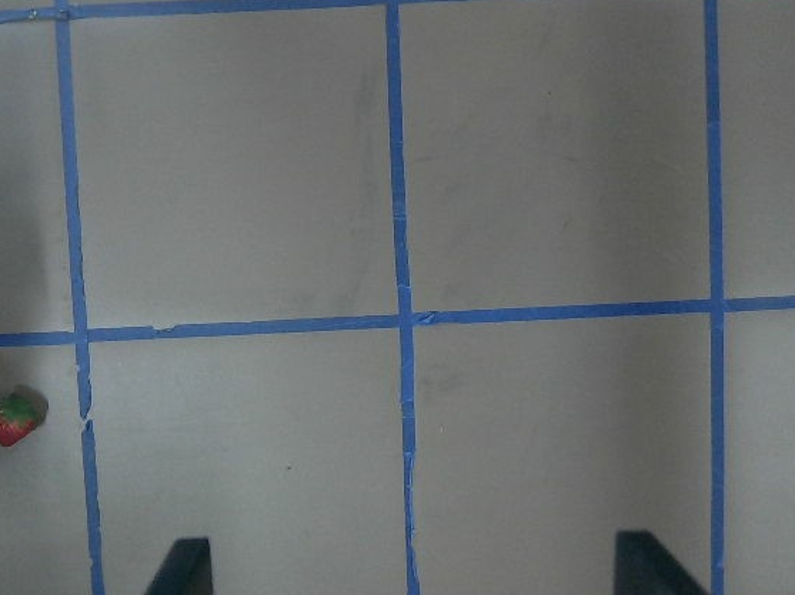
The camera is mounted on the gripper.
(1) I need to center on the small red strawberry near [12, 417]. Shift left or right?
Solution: left
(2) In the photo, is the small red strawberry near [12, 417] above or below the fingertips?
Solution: above
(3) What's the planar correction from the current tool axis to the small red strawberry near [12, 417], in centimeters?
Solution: left by 26.3cm, then down by 5.0cm
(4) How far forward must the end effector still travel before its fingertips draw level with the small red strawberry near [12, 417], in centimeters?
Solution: approx. 30.7cm
